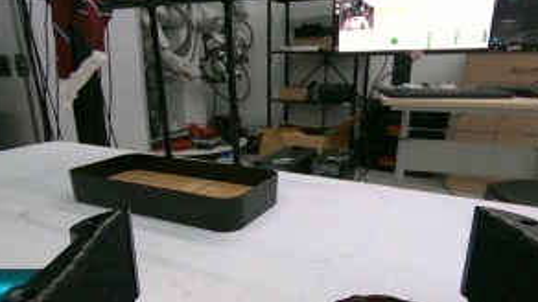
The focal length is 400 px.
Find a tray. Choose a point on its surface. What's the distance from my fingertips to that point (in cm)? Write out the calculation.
Where the fingertips would meet: pixel (289, 236), depth: about 11.2 cm
Tray: pixel (177, 201), depth: about 34.2 cm
Ahead = object depth - fingertip depth = 34.2 - 11.2 = 23.0 cm
Right of the fingertips: about -7.7 cm
Down from the fingertips: about -1.6 cm
Straight-line distance = sqrt(ahead^2 + right^2 + down^2) = sqrt(23.0^2 + (-7.7)^2 + (-1.6)^2) = 24.3 cm
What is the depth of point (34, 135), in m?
2.163
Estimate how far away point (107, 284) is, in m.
0.080
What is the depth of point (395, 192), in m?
0.426
